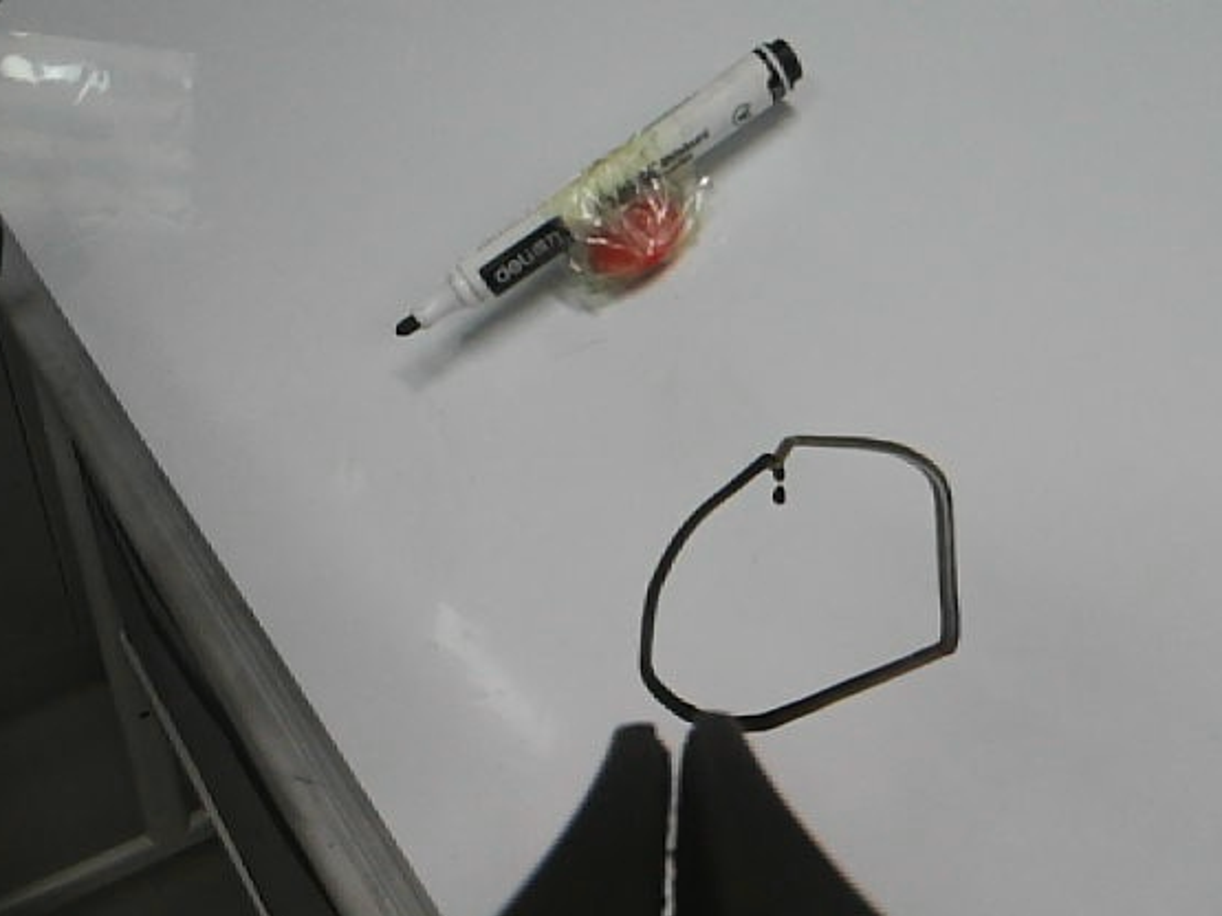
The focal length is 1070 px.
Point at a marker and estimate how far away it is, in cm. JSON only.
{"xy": [762, 75], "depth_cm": 31.2}
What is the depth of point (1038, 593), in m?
0.245
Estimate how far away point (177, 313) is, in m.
0.394
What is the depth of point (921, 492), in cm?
26.5
